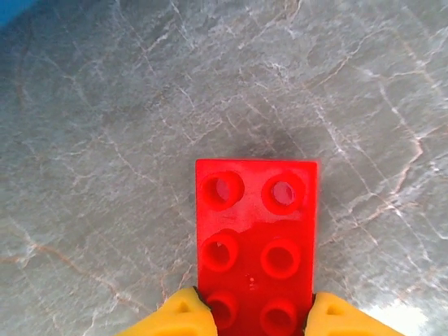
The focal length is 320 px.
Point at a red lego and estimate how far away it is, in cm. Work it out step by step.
Location: (255, 203)
Opposite edges: (198, 274), (312, 274)
Apparent span = 312 - 198 = 114 px
Physical span: about 3.1 cm
Distance = focal length * physical span / apparent span = 320 * 3.1 / 114 = 8.7 cm
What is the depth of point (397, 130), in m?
0.10
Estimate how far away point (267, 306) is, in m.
0.08
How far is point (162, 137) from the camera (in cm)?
10.9
